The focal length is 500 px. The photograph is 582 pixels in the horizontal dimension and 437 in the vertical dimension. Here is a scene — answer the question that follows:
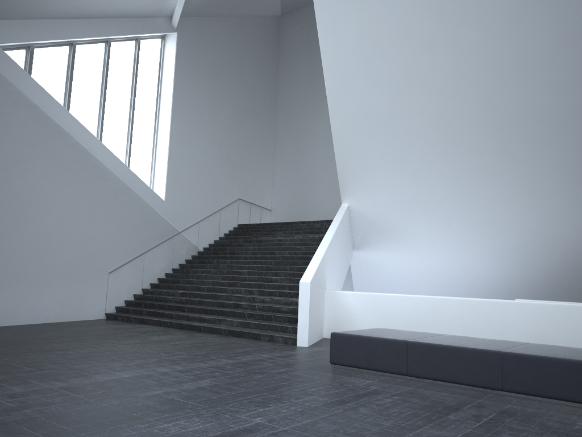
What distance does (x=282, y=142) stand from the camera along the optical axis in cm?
2470

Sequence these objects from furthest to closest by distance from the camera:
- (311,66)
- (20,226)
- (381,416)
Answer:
1. (311,66)
2. (20,226)
3. (381,416)

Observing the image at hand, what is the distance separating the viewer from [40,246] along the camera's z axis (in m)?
12.0

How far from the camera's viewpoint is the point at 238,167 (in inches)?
845

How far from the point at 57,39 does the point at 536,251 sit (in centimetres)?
1300

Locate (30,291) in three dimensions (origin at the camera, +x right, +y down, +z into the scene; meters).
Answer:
(-6.07, 1.71, 11.77)

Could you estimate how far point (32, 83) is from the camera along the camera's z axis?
38.8 ft

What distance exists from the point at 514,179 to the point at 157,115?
11.5 m

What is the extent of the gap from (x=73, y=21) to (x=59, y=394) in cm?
1093

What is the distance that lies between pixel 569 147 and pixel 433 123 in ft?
9.27

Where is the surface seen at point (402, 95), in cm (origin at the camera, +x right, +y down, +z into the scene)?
(254, -280, 1147)

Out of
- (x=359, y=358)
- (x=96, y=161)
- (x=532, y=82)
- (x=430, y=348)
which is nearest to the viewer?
(x=430, y=348)

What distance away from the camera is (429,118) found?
37.7 feet

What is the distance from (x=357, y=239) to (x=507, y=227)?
541 cm

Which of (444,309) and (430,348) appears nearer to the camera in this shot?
(430,348)

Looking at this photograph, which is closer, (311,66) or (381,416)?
(381,416)

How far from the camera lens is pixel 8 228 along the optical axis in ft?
36.8

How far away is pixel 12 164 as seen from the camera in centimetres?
1134

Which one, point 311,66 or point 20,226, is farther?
point 311,66

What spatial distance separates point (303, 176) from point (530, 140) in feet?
45.9

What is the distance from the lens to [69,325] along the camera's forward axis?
11920mm

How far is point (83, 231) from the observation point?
523 inches

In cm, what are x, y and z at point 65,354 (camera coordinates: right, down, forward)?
(-343, 207, 765)
